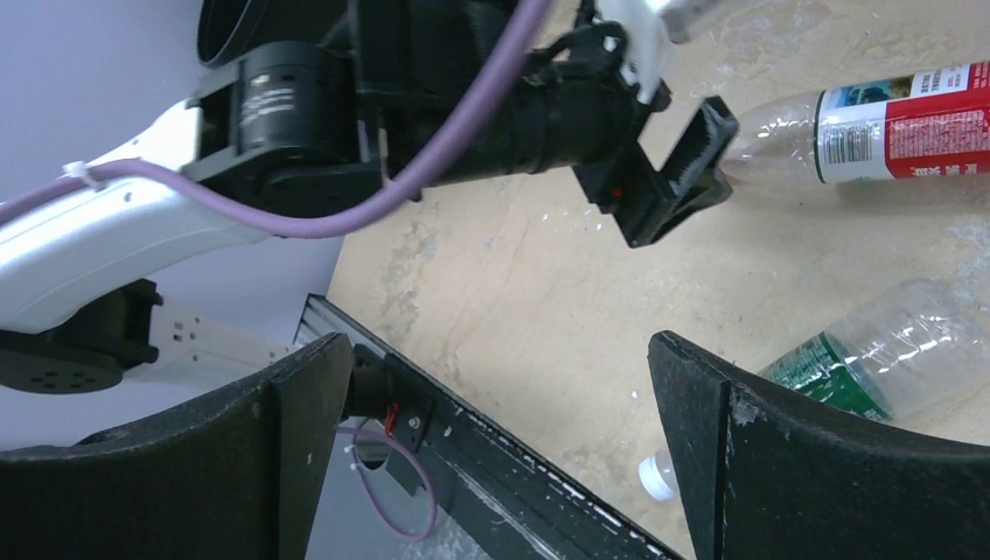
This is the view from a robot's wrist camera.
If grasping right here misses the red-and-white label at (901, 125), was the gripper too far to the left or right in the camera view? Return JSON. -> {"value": "left"}
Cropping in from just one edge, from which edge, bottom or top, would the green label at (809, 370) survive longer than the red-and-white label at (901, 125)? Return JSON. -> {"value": "top"}
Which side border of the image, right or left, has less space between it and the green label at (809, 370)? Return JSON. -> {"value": "right"}
